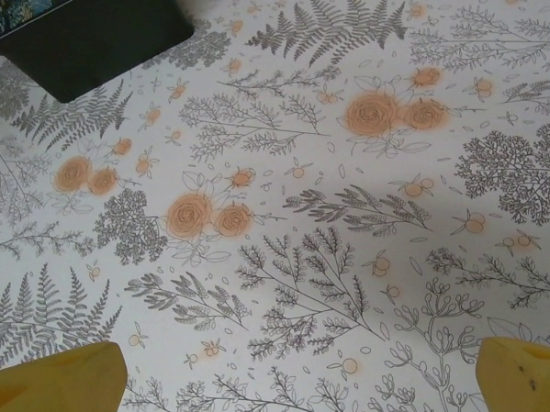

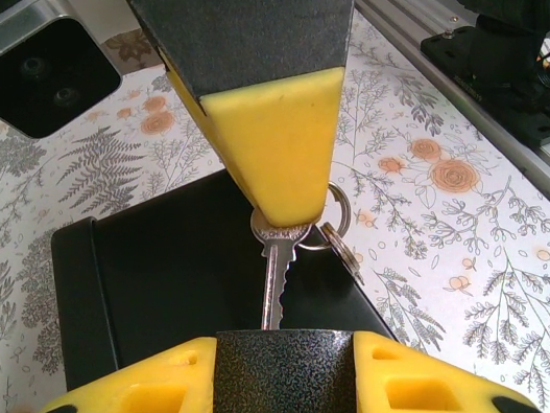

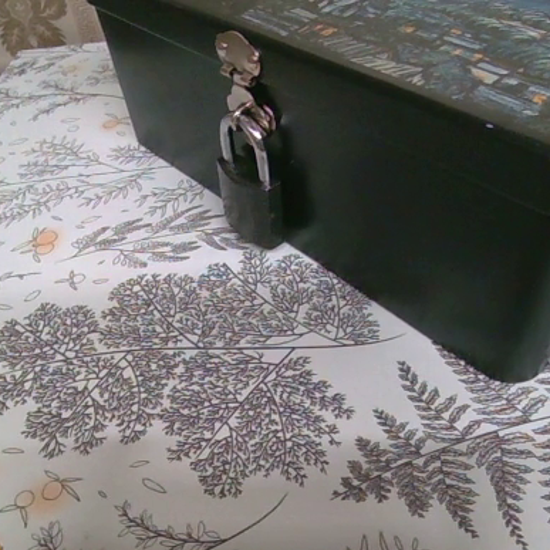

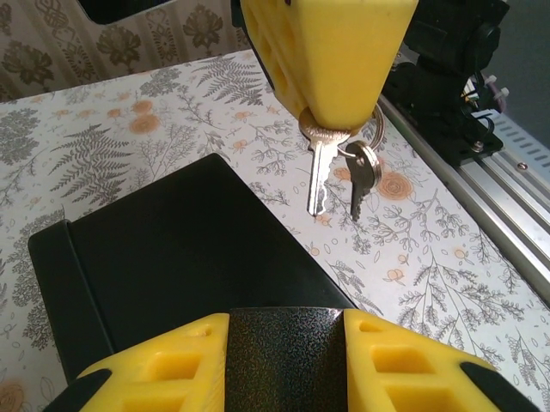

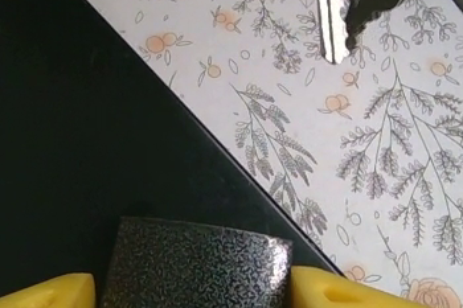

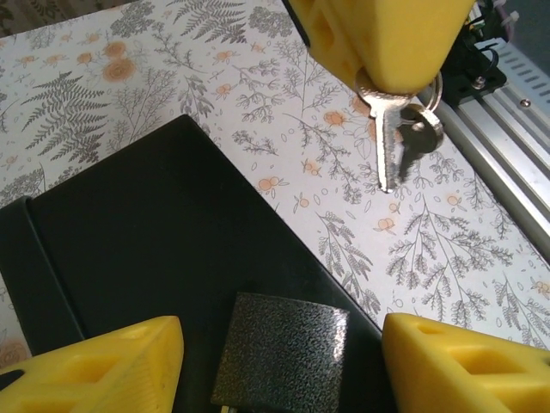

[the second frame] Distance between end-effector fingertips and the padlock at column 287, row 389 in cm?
1.3
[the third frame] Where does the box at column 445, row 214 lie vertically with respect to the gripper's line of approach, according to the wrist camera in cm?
up 3.7
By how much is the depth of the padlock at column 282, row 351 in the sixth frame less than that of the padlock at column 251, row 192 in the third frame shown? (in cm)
12.1
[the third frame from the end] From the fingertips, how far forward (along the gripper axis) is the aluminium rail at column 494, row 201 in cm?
24.5
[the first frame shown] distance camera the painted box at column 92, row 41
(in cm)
35.6
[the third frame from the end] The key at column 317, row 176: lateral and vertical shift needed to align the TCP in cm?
right 0.9, then up 3.9
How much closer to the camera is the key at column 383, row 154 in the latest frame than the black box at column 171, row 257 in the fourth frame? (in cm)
4.2
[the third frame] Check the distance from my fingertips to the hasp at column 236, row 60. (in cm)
15.8
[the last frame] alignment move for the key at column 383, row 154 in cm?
right 2.4, then up 4.7
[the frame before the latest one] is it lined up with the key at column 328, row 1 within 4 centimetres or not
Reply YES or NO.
NO
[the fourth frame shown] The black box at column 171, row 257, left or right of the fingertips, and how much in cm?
left 4.2
